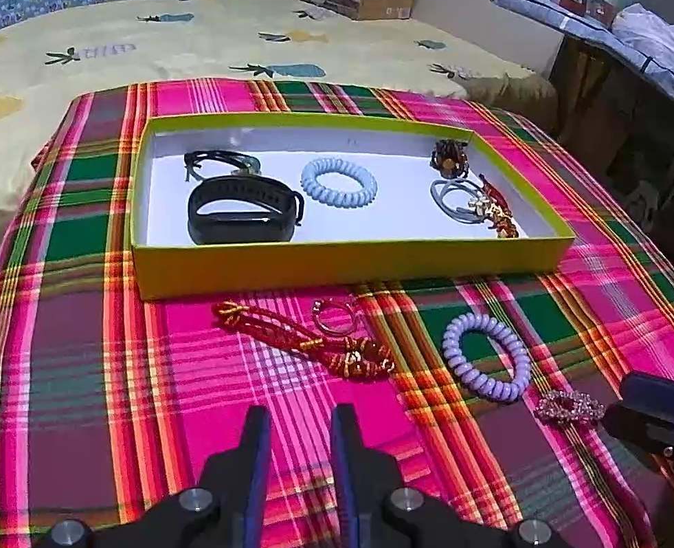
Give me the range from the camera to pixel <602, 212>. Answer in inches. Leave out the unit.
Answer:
15.7
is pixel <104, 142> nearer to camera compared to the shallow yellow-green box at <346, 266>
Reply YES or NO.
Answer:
NO.
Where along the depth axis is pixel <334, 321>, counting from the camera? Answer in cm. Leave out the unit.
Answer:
20.9
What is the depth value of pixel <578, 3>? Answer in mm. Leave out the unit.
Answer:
689
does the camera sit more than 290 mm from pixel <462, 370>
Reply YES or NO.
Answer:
NO.
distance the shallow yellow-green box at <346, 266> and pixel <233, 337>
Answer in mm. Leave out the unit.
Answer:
67
